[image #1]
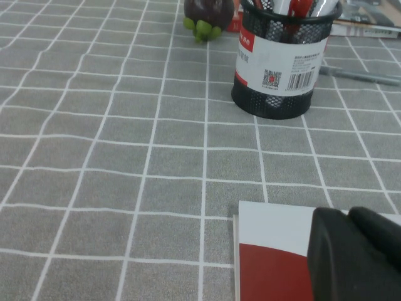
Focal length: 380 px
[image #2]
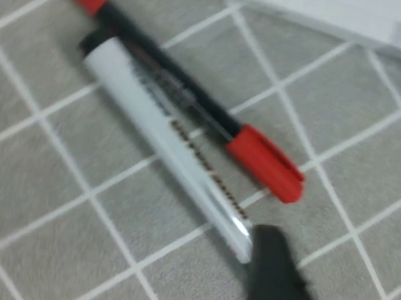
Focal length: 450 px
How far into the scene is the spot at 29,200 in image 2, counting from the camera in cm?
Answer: 18.4
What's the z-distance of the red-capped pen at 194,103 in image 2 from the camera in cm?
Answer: 18.6
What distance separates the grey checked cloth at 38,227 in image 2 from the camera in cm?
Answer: 18.6
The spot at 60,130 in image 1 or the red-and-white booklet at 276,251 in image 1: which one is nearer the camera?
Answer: red-and-white booklet at 276,251 in image 1
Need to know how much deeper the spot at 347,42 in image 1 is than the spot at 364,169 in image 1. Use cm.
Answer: 19.7
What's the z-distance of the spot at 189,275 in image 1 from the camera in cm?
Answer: 24.3
